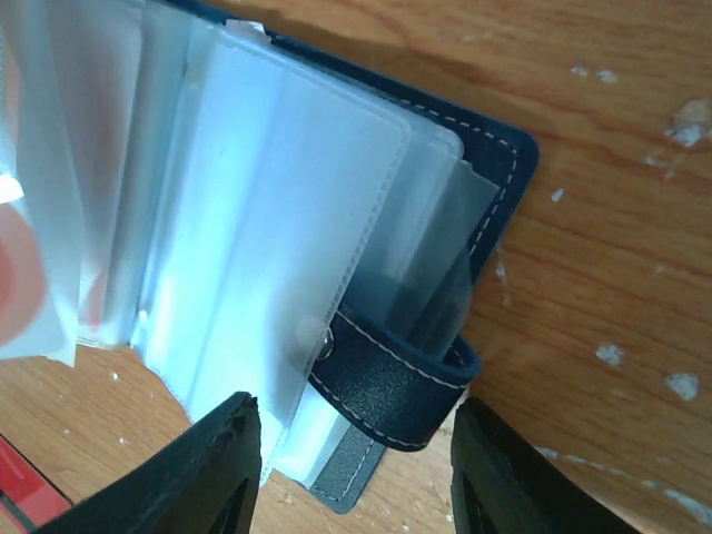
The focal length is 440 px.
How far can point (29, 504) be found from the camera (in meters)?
0.21

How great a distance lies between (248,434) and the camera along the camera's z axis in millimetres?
85

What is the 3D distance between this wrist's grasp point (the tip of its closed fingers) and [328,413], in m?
0.01

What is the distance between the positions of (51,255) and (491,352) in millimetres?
107

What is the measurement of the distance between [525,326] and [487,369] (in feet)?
0.04

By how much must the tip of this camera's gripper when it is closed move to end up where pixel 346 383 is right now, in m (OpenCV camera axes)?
(-0.003, -0.009, -0.010)

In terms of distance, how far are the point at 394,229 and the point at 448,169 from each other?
0.01 m

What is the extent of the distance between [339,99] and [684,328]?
73 millimetres

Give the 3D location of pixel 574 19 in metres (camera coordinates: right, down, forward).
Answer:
(0.036, -0.040, 0.071)

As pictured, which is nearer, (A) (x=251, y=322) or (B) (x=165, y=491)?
(B) (x=165, y=491)

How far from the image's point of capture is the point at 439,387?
0.08 meters

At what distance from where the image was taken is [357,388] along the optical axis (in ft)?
0.28

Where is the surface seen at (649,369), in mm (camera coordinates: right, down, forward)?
(53, 19, 78)

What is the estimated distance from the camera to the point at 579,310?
81 mm

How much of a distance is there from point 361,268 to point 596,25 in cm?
5.7

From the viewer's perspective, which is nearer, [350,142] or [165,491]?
[165,491]

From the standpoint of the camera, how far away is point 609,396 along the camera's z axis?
8.2 cm

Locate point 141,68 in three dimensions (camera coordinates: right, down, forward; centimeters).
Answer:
(-5.0, -4.6, 10.1)

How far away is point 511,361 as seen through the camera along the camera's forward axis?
0.291 ft

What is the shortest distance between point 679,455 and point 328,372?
67mm

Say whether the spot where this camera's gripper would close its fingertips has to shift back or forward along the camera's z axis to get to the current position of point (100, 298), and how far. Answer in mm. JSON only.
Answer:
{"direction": "forward", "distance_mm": 29}

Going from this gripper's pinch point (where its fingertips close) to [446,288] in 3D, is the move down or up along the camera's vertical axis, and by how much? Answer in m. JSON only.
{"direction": "up", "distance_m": 0.028}

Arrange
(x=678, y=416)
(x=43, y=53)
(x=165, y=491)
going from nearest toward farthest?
1. (x=165, y=491)
2. (x=678, y=416)
3. (x=43, y=53)

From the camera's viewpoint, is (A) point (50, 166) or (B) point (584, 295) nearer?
(B) point (584, 295)

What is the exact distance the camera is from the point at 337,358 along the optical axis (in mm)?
86

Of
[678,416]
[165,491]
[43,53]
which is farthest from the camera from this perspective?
[43,53]

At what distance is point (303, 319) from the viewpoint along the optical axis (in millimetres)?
90
